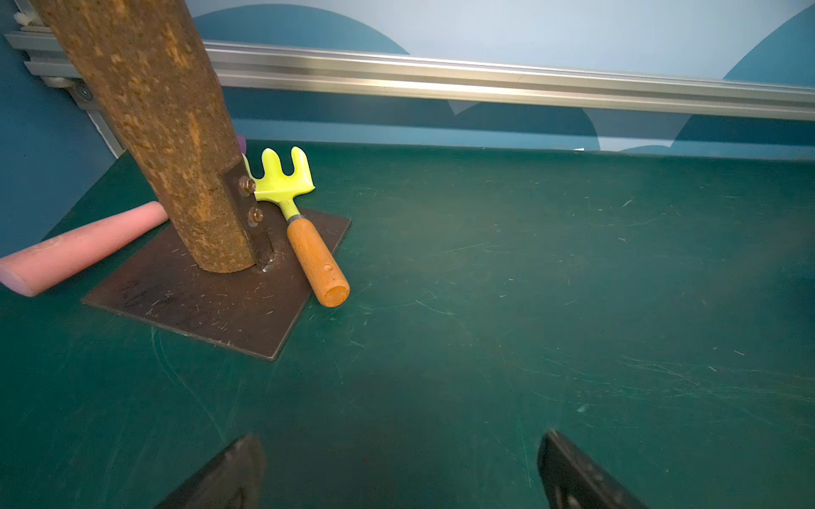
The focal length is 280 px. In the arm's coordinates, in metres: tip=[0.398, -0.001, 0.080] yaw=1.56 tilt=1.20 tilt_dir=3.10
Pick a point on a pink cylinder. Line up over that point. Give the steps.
Pink cylinder: at (75, 250)
Where the gripper would land: (393, 469)
Offset right in the picture: about -0.226 m
Offset up in the picture: about 0.114 m
Picture right, in the arm's axes = (cos(yaw), sin(yaw)) = (cos(1.56), sin(1.56)) = (0.011, 1.000)
Picture up, in the arm's axes = (-sin(yaw), cos(yaw)) = (-1.000, 0.011)
Move = offset right * picture right + offset up * picture up = -0.226 * (0.011, 1.000) + 0.114 * (-1.000, 0.011) = (-0.116, -0.225) m
Goal = tip + move = (0.398, -0.001) + (-0.116, -0.225) = (0.282, -0.226) m
Distance to move = sqrt((-0.116)^2 + (-0.225)^2) = 0.253 m
Lined up to begin with (within 0.02 m)? 0.253 >= 0.02, so no
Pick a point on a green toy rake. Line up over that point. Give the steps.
Green toy rake: at (308, 229)
Where the gripper would land: (393, 469)
Offset right in the picture: about -0.073 m
Offset up in the picture: about 0.146 m
Picture right, in the arm's axes = (cos(yaw), sin(yaw)) = (cos(1.56), sin(1.56)) = (0.011, 1.000)
Picture up, in the arm's axes = (-sin(yaw), cos(yaw)) = (-1.000, 0.011)
Move = offset right * picture right + offset up * picture up = -0.073 * (0.011, 1.000) + 0.146 * (-1.000, 0.011) = (-0.147, -0.071) m
Goal = tip + move = (0.398, -0.001) + (-0.147, -0.071) = (0.251, -0.072) m
Distance to move = sqrt((-0.147)^2 + (-0.071)^2) = 0.163 m
Lined up to begin with (within 0.02 m)? 0.163 >= 0.02, so no
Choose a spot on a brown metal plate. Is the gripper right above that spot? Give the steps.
Brown metal plate: at (199, 304)
Where the gripper would land: (393, 469)
Offset right in the picture: about -0.142 m
Offset up in the picture: about 0.090 m
Picture right, in the arm's axes = (cos(yaw), sin(yaw)) = (cos(1.56), sin(1.56)) = (0.011, 1.000)
Picture up, in the arm's axes = (-sin(yaw), cos(yaw)) = (-1.000, 0.011)
Move = offset right * picture right + offset up * picture up = -0.142 * (0.011, 1.000) + 0.090 * (-1.000, 0.011) = (-0.092, -0.141) m
Goal = tip + move = (0.398, -0.001) + (-0.092, -0.141) = (0.306, -0.142) m
Distance to move = sqrt((-0.092)^2 + (-0.141)^2) = 0.168 m
Lined up (within 0.02 m)? 0.168 >= 0.02, so no
